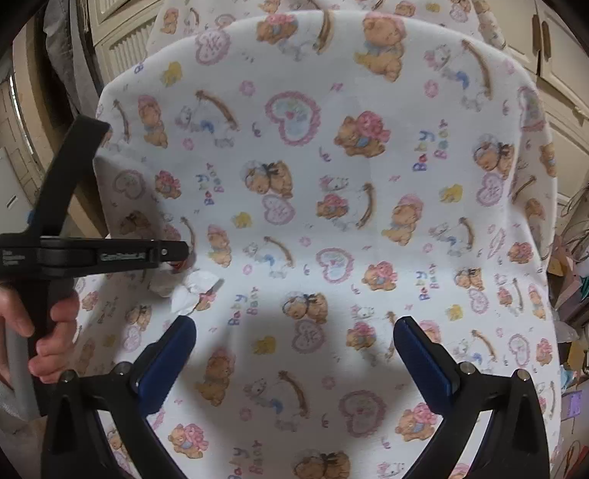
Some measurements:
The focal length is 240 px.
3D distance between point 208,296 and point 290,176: 0.130 m
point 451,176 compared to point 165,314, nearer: Point 451,176
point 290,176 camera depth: 0.159 m
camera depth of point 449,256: 0.181 m
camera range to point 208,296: 0.202 m
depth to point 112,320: 0.184 m
